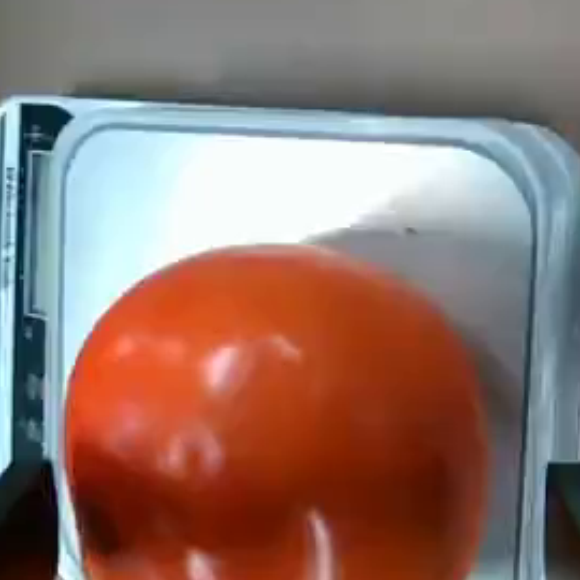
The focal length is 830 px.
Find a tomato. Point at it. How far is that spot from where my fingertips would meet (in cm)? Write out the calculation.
Where the fingertips would meet: pixel (307, 471), depth: about 15.6 cm
Tomato: pixel (276, 443), depth: about 13.6 cm
Forward = object depth - fingertip depth = 13.6 - 15.6 = -2.0 cm
Right of the fingertips: about -0.4 cm
Down from the fingertips: about -1.1 cm
Total distance = sqrt(forward^2 + right^2 + down^2) = sqrt((-2.0)^2 + (-0.4)^2 + (-1.1)^2) = 2.3 cm
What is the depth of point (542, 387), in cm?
18.2
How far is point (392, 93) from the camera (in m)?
0.229
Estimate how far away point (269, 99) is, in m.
0.248
